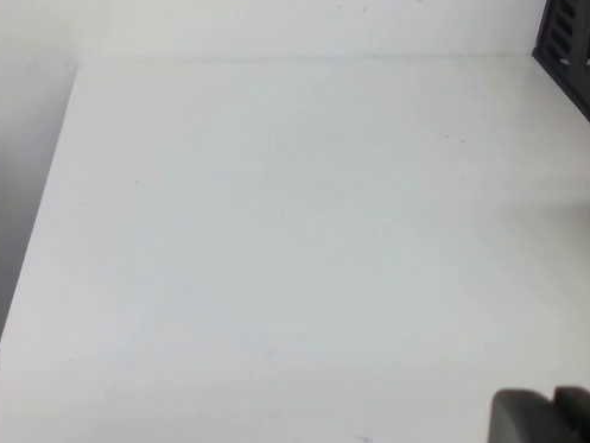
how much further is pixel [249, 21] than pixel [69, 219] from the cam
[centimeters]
about 15.4 cm
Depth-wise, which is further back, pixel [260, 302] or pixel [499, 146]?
pixel [499, 146]
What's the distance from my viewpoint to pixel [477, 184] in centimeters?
about 44.6 cm
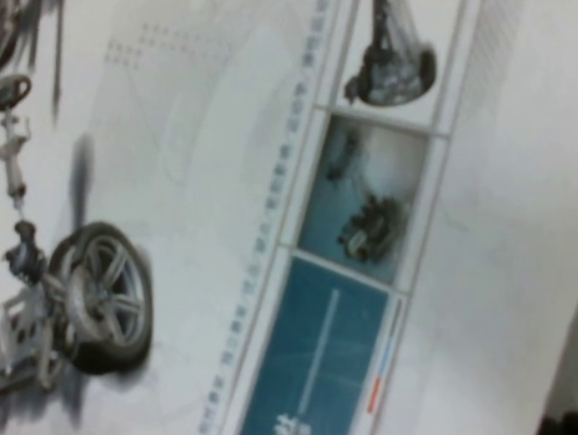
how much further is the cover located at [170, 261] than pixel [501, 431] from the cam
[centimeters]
about 3.2 cm
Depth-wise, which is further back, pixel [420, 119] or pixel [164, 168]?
pixel [164, 168]
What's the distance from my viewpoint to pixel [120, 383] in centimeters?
about 14.1 cm
